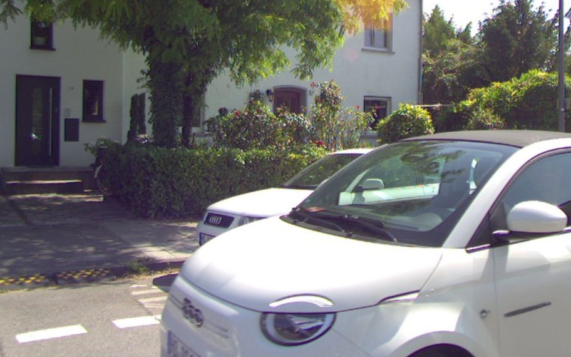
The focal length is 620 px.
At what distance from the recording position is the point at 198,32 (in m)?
12.2

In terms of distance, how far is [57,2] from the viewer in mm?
13207

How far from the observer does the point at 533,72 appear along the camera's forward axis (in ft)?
51.4

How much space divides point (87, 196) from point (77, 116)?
16.5 feet

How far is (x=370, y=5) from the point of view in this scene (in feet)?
33.0

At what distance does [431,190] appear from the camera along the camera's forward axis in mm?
3402

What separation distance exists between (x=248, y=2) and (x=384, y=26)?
11685 mm

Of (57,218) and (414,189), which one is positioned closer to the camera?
(414,189)

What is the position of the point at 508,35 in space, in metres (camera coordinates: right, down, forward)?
(7.21, -4.47, 19.70)

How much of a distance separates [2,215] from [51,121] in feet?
22.1

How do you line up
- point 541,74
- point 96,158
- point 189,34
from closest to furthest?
point 189,34
point 96,158
point 541,74

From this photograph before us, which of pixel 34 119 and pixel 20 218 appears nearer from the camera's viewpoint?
pixel 20 218

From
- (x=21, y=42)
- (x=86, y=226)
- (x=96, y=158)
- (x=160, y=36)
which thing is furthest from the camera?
(x=21, y=42)

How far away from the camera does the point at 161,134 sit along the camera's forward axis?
10.9 m

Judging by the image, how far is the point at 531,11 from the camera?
1949 centimetres

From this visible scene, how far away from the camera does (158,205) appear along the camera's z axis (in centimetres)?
1046

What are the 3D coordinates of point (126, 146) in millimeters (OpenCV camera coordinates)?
(-2656, -519, 10307)

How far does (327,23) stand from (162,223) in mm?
4873

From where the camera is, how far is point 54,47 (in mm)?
14943

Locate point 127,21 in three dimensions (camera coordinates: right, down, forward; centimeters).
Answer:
(-279, -267, 1073)

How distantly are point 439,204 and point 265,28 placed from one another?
31.2 ft

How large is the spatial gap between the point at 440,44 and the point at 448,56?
1.33m
